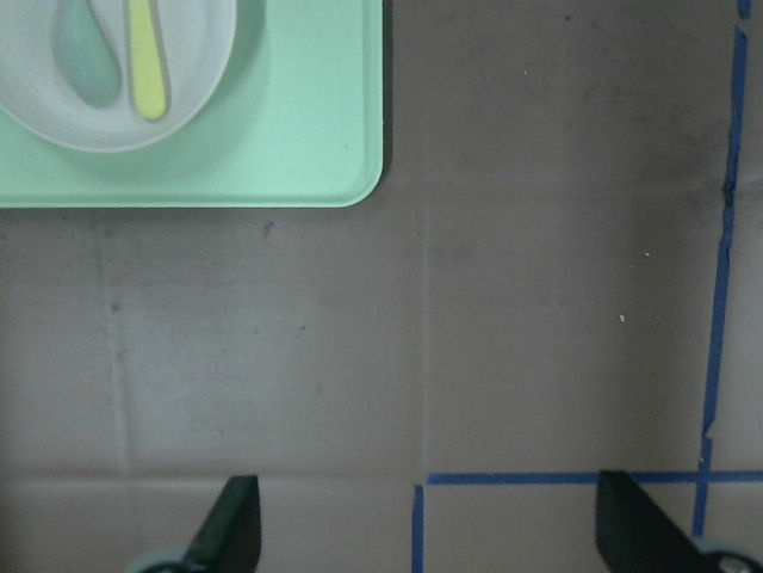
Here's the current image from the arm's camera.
Relative to the gripper, where exactly is the plate at (x=38, y=96): left/right, above/below, ahead/behind?
Left: 27.0 cm; up: 17.6 cm; forward: 26.6 cm.
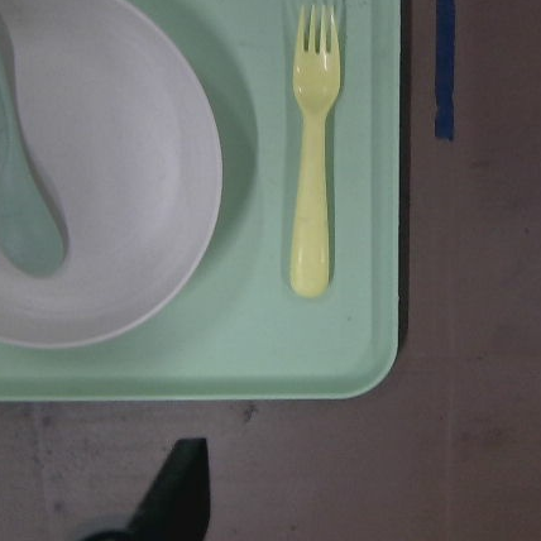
Relative to the gripper, where exactly is the fork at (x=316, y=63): left/right, above/below, ahead/behind?
Left: 2.5 cm; up: 13.7 cm; forward: 16.7 cm.
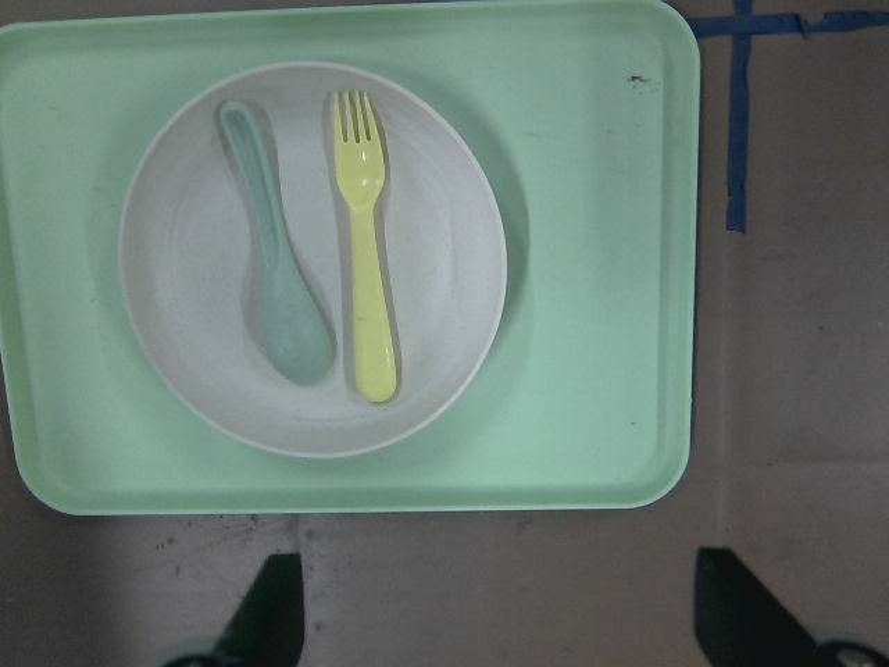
Relative to the gripper, where exactly is the fork at (x=359, y=153): left/right, above/below, ahead/behind?
Left: 5.8 cm; up: 13.5 cm; forward: 18.3 cm.
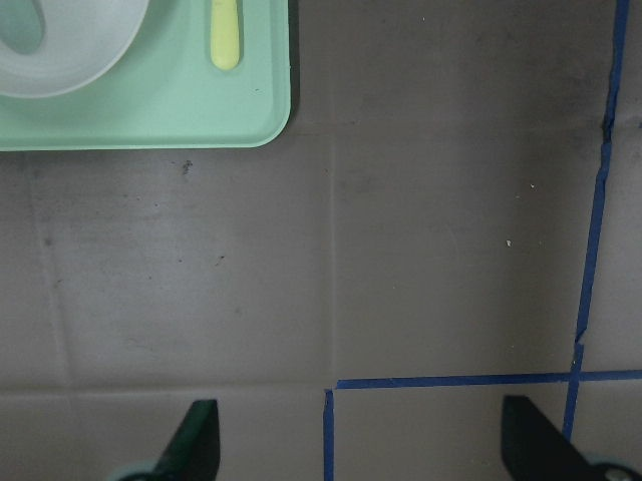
Relative to the gripper, where exactly is the plate at (x=90, y=34): left/right, above/below, ahead/behind?
Left: 19.3 cm; up: 19.9 cm; forward: 21.7 cm.
